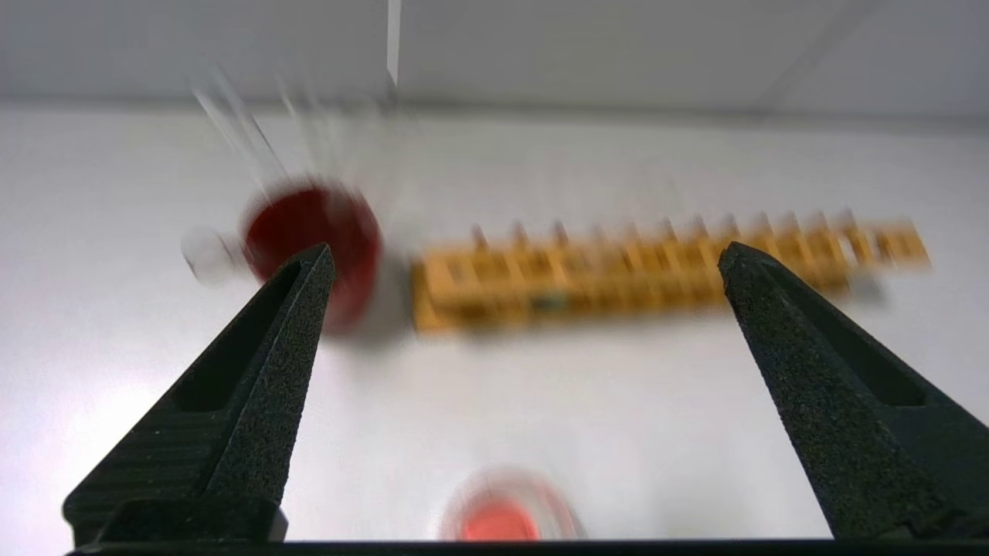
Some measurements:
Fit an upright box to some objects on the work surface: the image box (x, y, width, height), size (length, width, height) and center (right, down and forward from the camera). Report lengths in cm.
- yellow wooden rack: [412, 215, 517, 117], [40.2, 5.4, 9.0], [14.2, 0.0, 39.6] cm

